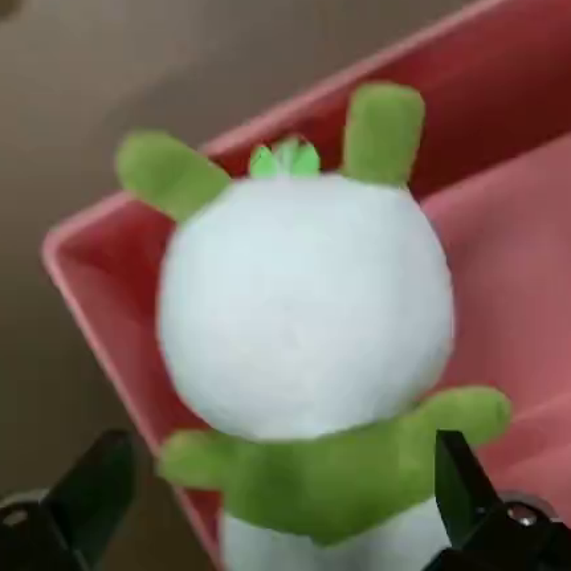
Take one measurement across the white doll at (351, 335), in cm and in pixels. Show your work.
Physical span ≈ 12.1 cm
Opposite edges: (171, 375), (453, 314)
Span in the image = √((453 - 171)² + (375 - 314)²) = 289 px
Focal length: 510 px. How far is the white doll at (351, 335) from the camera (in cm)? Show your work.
Distance from the camera = focal length · physical span / span in the image = 510 · 12.1 / 289 = 21.4 cm
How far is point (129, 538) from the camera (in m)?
0.37
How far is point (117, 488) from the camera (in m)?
0.13
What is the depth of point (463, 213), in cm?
31.8
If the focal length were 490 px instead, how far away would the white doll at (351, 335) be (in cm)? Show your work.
Distance from the camera = focal length · physical span / span in the image = 490 · 12.1 / 289 = 20.5 cm
